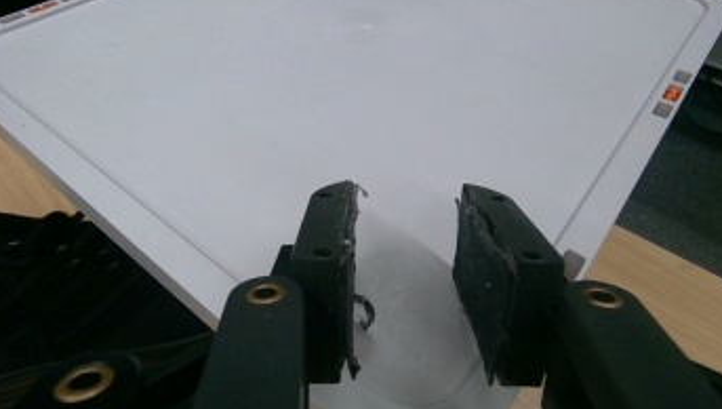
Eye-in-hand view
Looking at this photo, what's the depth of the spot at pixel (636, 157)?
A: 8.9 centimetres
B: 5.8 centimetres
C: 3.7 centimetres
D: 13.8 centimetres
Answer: D
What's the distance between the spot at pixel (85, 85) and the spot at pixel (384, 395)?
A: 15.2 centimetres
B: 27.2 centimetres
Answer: A
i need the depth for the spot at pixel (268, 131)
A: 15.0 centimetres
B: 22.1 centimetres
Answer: A
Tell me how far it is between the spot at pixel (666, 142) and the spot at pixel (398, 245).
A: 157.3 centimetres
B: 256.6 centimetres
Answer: A
